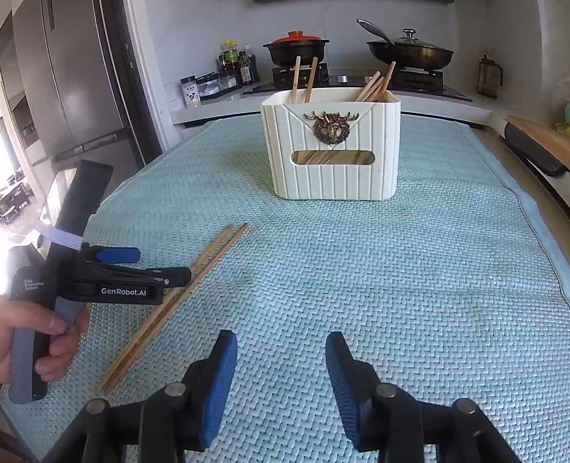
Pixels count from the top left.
> Which one is more in the foreground, the spot at pixel <415, 110> or the teal woven mat at <418, 277>?
The teal woven mat at <418, 277>
> Which of the cream holder at <331, 146> or the white counter at <212, 109> is the shorter distance from the camera?
The cream holder
> Quick one: depth of the black stove at <349, 81>? A rough figure will do.
78 cm
